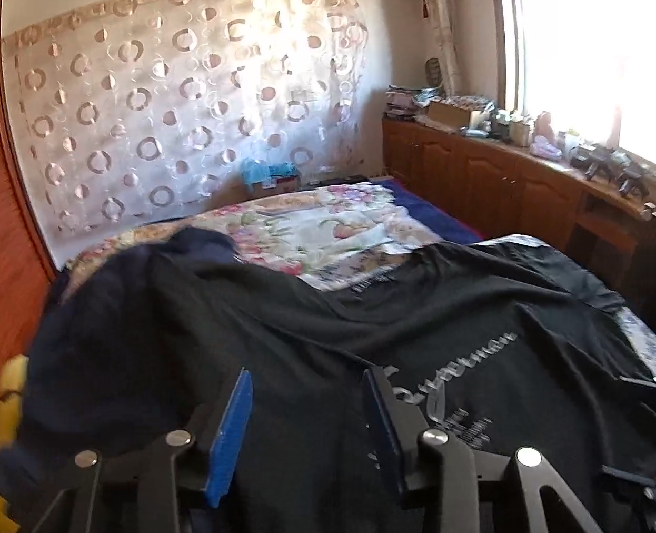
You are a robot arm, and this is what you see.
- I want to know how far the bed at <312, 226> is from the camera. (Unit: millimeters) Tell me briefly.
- Looking through the camera, the bed at <312, 226> is about 1169 mm away.
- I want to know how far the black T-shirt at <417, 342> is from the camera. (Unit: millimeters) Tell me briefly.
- Looking through the camera, the black T-shirt at <417, 342> is about 302 mm away.
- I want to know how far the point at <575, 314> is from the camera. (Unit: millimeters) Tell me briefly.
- Looking through the camera, the point at <575, 314> is about 319 mm away.
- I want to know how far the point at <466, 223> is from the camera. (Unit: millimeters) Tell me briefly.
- Looking through the camera, the point at <466, 223> is about 1714 mm away.
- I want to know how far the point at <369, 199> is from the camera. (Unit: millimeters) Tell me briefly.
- Looking through the camera, the point at <369, 199> is about 1365 mm away.
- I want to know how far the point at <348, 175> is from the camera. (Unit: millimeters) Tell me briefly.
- Looking through the camera, the point at <348, 175> is about 2213 mm away.
